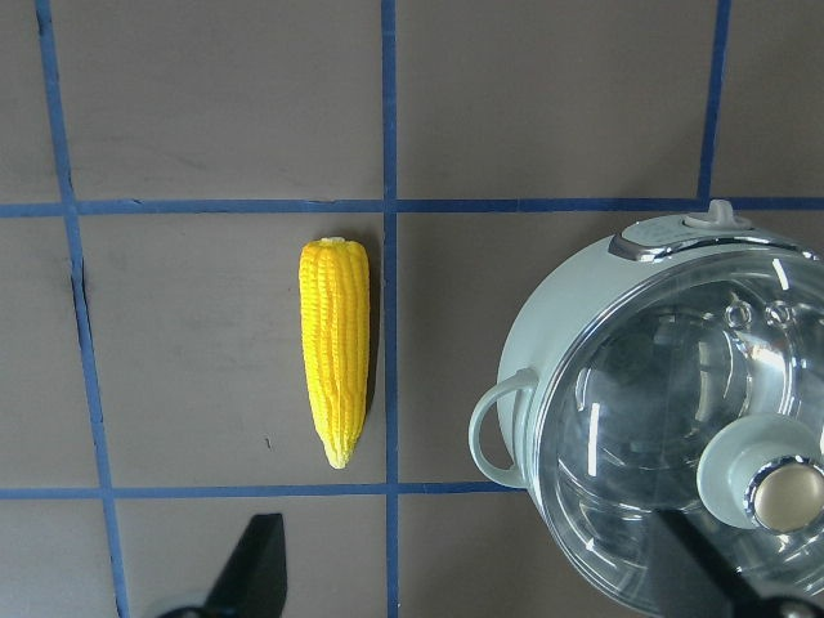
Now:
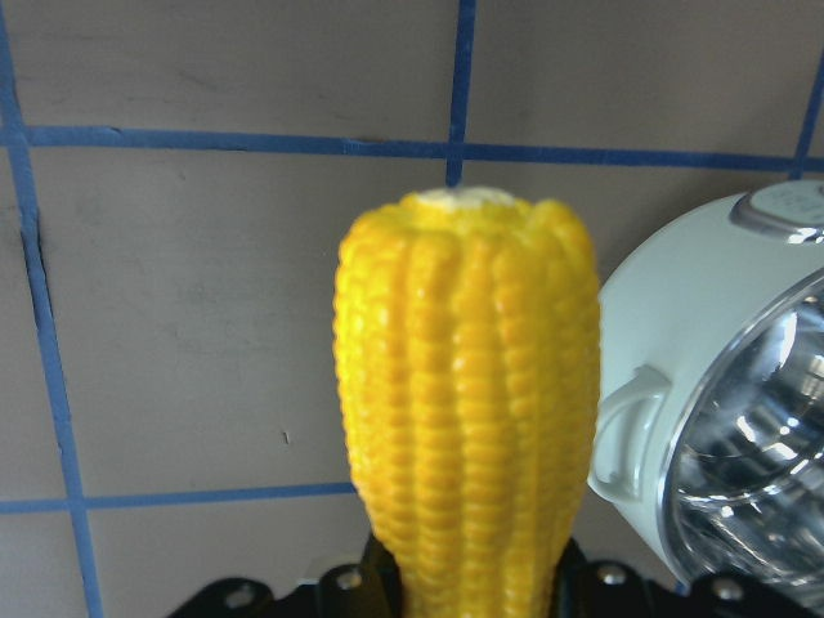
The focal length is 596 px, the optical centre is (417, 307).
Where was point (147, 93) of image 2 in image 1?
[157, 174]
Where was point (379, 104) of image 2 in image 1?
[326, 173]
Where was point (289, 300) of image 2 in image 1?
[265, 327]
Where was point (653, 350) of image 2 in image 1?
[533, 355]
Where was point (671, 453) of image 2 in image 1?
[538, 438]
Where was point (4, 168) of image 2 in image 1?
[61, 230]
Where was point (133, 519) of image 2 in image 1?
[149, 509]
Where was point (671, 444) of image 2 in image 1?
[537, 430]
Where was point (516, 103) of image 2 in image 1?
[436, 166]
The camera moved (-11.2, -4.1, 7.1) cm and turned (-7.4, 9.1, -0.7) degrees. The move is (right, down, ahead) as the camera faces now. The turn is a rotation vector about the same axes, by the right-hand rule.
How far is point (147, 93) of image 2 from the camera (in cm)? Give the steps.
Match in image 1: (157, 174)
Lens distortion: small
Without the rotation = (157, 174) rotated by (7.4, -9.1, 0.7) degrees = (23, 69)
Disparity in x = 23 - 147 = -124 px
Pixels from centre = 23 - 417 = -394 px
Depth = (focal length * move right - pixels from centre * move ahead) / disparity = (596 * (-11.2) - (-394) * 7.1) / (-124) = (-6675.2 - (-2797.4)) / (-124) = -3877.8 / (-124) = 31.3 cm
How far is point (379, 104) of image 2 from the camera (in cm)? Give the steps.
Match in image 1: (326, 173)
Lens distortion: small
Without the rotation = (326, 173) rotated by (7.4, -9.1, 0.7) degrees = (222, 80)
Disparity in x = 222 - 379 = -157 px
Pixels from centre = 222 - 417 = -195 px
Depth = (focal length * move right - pixels from centre * move ahead) / disparity = (596 * (-11.2) - (-195) * 7.1) / (-157) = (-6675.2 - (-1384.5)) / (-157) = -5290.7 / (-157) = 33.7 cm
